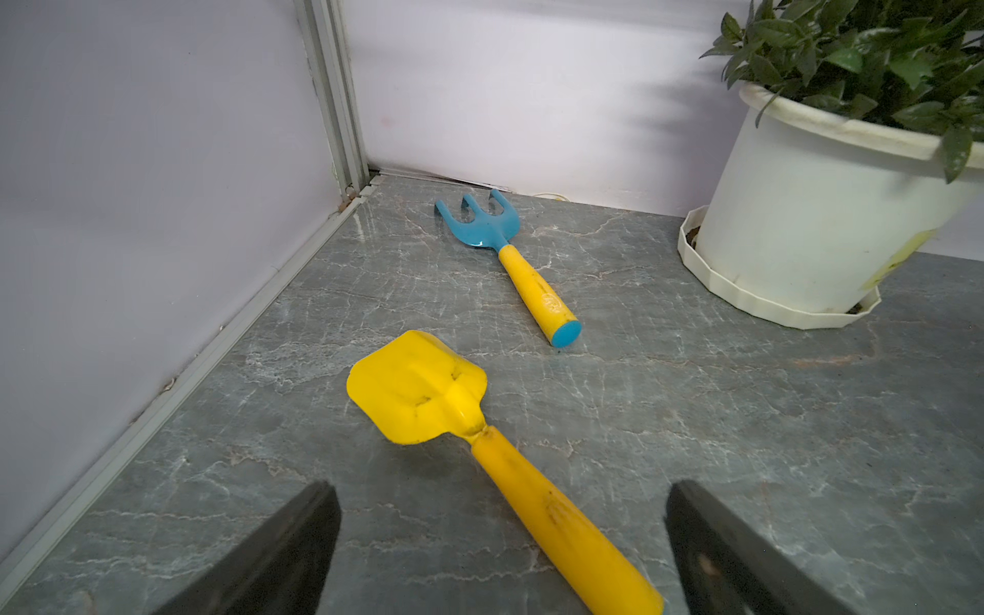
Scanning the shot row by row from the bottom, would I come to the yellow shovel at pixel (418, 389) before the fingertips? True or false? False.
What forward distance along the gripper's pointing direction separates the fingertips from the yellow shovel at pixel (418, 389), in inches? 3.7 in more.
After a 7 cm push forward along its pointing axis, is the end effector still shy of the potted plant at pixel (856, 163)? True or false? True.
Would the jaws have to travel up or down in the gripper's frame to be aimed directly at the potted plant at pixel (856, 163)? In the gripper's frame, the vertical direction toward the potted plant at pixel (856, 163) is up.
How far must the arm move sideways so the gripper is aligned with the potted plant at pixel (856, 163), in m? 0.215 m to the right, more or less.
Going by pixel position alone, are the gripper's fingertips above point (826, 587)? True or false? True.
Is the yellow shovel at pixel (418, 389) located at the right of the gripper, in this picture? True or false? False.
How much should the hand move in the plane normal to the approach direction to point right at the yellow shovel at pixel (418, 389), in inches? Move 1.8 in to the left and 1.7 in down.
